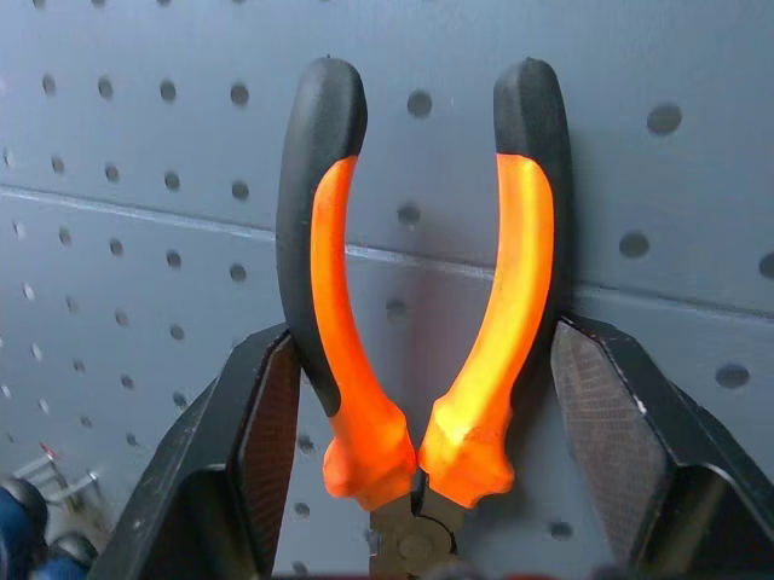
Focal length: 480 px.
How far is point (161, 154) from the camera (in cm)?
13.6
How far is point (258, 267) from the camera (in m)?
0.132
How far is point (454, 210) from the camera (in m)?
0.110
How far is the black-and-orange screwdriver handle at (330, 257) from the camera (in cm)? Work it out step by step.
Actual span ~ 8.6 cm
Edge pixels: (305, 73), (366, 508)
Span in the image = sqrt((366 - 305)**2 + (508 - 73)**2) = 439 px
Distance = focal length * actual span / span in the image = 480 * 8.6 / 439 = 9.4 cm
